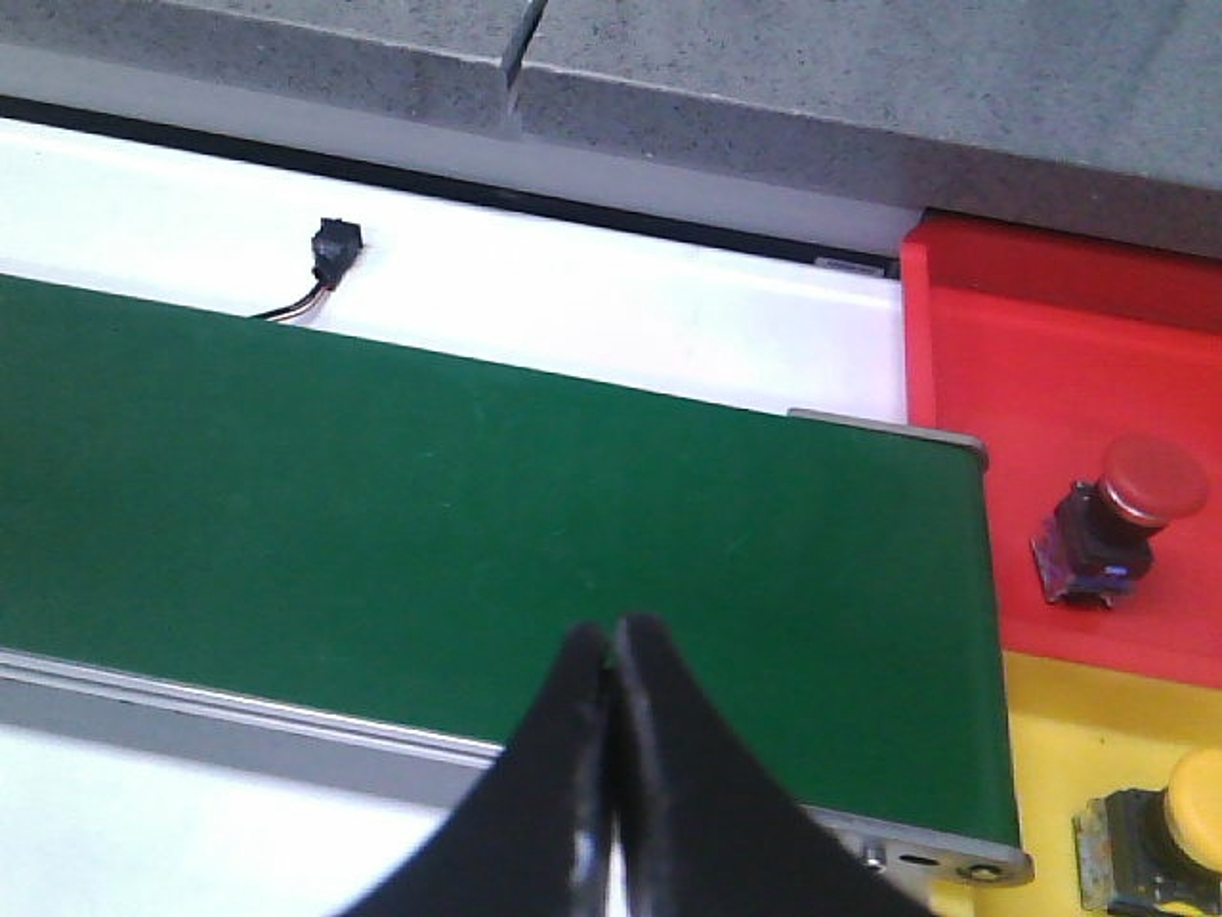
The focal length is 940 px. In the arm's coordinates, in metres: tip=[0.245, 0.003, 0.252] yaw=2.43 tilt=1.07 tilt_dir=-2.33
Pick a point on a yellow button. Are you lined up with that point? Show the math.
Yellow button: pixel (1194, 791)
Going straight down, the gripper lands: below the image
Error right in the image ≈ 0.184 m
Error up in the image ≈ 0.052 m
Image right, in the arm's axes = (cos(yaw), sin(yaw)) = (cos(2.43), sin(2.43)) = (-0.757, 0.653)
Image up, in the arm's axes = (-sin(yaw), cos(yaw)) = (-0.653, -0.757)
Move = error right × image right + error up × image up = 0.184 × (-0.757, 0.653) + 0.052 × (-0.653, -0.757) = (-0.173, 0.081) m
Target = tip + move = (0.245, 0.003) + (-0.173, 0.081) = (0.072, 0.084) m
Length of the move = √((-0.173)² + 0.081²) = 0.191 m
Lined up (within 0.02 m)? 0.191 ≥ 0.02, so no
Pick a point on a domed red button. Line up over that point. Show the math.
Domed red button: pixel (1152, 482)
Going straight down, the gripper lands: below the image
Error right in the image ≈ 0.212 m
Error up in the image ≈ 0.164 m
Image right, in the arm's axes = (cos(yaw), sin(yaw)) = (cos(2.43), sin(2.43)) = (-0.757, 0.653)
Image up, in the arm's axes = (-sin(yaw), cos(yaw)) = (-0.653, -0.757)
Move = error right × image right + error up × image up = 0.212 × (-0.757, 0.653) + 0.164 × (-0.653, -0.757) = (-0.268, 0.014) m
Target = tip + move = (0.245, 0.003) + (-0.268, 0.014) = (-0.023, 0.017) m
Length of the move = √((-0.268)² + 0.014²) = 0.268 m
Lined up to begin with (within 0.02 m)? 0.268 ≥ 0.02, so no
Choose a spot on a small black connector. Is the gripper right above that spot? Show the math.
Small black connector: pixel (337, 243)
Going straight down, the gripper lands: below the image
Error right in the image ≈ -0.128 m
Error up in the image ≈ 0.348 m
Image right, in the arm's axes = (cos(yaw), sin(yaw)) = (cos(2.43), sin(2.43)) = (-0.757, 0.653)
Image up, in the arm's axes = (-sin(yaw), cos(yaw)) = (-0.653, -0.757)
Move = error right × image right + error up × image up = -0.128 × (-0.757, 0.653) + 0.348 × (-0.653, -0.757) = (-0.130, -0.347) m
Target = tip + move = (0.245, 0.003) + (-0.130, -0.347) = (0.115, -0.344) m
Length of the move = √((-0.130)² + (-0.347)²) = 0.371 m
Lined up (within 0.02 m)? 0.371 ≥ 0.02, so no
